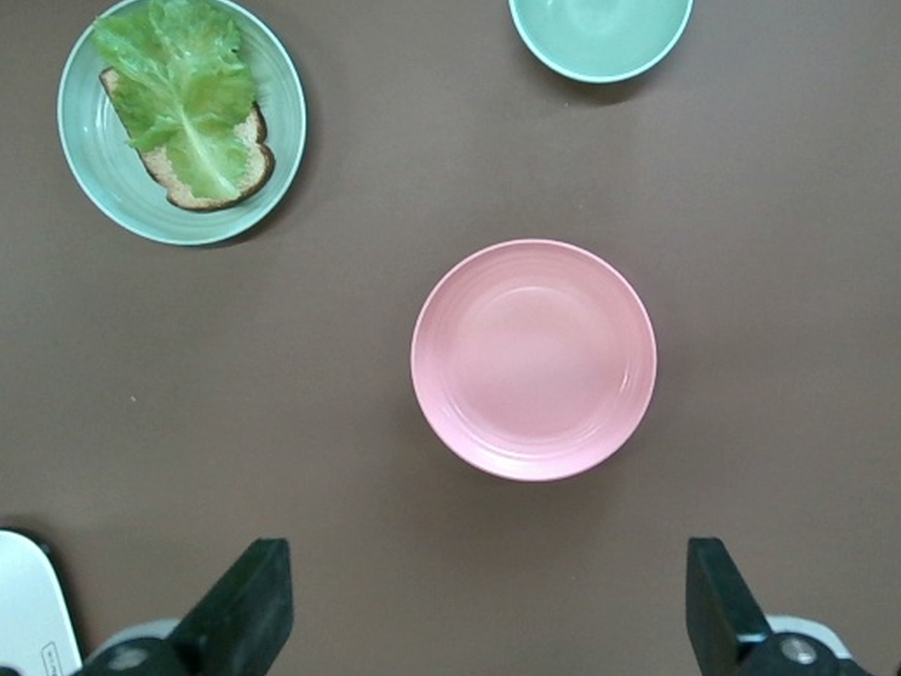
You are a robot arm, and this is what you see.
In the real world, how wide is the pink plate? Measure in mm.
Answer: 197
